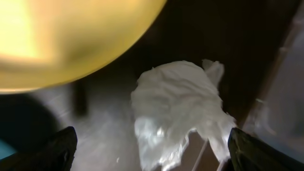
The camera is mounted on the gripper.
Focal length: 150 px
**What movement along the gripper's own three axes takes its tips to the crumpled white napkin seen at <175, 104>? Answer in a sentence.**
Head 0.6 in right, 0.8 in up and 0.4 in forward.

